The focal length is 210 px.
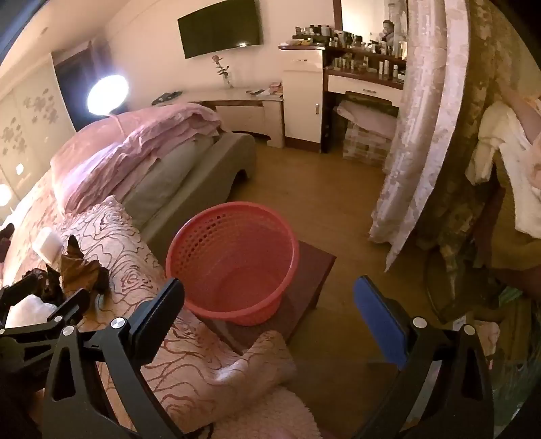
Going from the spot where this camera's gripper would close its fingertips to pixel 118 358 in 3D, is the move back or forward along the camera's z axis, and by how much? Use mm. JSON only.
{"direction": "back", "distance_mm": 87}

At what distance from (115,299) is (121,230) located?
14.4cm

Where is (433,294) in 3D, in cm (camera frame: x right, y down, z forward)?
(73.6, 32.1, 67.0)

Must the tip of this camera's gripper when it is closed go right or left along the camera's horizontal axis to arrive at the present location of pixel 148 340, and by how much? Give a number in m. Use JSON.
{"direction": "left", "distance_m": 0.049}

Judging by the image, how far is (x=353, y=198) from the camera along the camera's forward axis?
1109mm

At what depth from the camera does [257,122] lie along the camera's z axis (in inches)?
57.72

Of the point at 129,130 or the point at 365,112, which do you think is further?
the point at 365,112

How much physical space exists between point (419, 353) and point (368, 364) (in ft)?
2.499

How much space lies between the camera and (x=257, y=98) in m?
1.324

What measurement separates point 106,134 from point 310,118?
4.264 ft

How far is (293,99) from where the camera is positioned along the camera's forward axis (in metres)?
1.212

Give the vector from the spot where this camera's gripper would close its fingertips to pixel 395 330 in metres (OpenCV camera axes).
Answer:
(0.047, 0.004, -0.069)

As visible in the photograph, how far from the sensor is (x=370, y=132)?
1165 mm

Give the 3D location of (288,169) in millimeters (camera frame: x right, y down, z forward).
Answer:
(135, -350, 1341)

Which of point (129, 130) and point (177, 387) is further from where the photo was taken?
point (129, 130)

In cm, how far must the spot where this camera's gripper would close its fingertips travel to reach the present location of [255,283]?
33.8

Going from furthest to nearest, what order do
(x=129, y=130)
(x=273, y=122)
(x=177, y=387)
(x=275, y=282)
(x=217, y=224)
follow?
(x=273, y=122)
(x=129, y=130)
(x=275, y=282)
(x=217, y=224)
(x=177, y=387)

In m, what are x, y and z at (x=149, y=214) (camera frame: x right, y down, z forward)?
(-0.500, -0.034, 0.775)

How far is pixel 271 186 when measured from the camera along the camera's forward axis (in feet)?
4.068

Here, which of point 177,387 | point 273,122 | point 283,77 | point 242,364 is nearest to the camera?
point 177,387

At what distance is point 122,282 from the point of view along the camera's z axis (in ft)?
0.730

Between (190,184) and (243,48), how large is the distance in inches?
57.74

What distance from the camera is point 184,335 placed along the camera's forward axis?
0.647 ft

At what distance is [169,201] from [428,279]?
1229mm

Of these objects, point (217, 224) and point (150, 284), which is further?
point (217, 224)

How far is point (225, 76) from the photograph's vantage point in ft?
4.834

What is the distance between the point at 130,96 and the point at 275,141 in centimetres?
290.9
